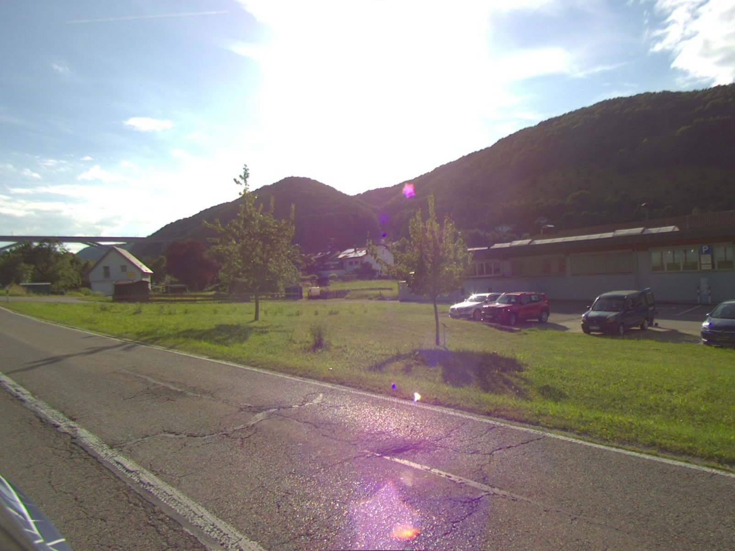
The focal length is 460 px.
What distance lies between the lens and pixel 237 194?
72.0ft

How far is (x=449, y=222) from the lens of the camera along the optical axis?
13.8 metres

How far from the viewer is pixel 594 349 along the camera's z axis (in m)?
15.5

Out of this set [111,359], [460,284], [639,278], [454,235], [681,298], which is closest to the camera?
[111,359]

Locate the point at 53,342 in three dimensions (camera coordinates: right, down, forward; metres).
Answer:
(-7.76, 1.62, 11.63)

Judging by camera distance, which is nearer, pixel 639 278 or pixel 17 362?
pixel 17 362

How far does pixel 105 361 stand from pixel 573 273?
35.5 metres

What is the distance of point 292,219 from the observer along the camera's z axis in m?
21.9

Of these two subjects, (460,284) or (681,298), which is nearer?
(460,284)

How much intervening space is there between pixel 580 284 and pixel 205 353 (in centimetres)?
3360

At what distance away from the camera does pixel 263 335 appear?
1502cm

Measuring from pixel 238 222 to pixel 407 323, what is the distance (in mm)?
9160

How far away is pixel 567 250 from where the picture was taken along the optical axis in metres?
37.1

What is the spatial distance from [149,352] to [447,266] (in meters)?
8.42

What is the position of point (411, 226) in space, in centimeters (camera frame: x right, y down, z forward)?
(135, -148, 1405)

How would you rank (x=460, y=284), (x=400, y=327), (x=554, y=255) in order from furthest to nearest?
(x=554, y=255) → (x=400, y=327) → (x=460, y=284)

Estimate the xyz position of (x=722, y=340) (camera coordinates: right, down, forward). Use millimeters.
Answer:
(12343, 2211, 15547)

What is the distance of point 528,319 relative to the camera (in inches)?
949

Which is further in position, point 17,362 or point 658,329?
point 658,329

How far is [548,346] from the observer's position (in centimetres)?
1632

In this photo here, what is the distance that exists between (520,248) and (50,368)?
36.8m

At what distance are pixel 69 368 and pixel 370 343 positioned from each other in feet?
23.5

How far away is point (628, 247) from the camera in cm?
3310
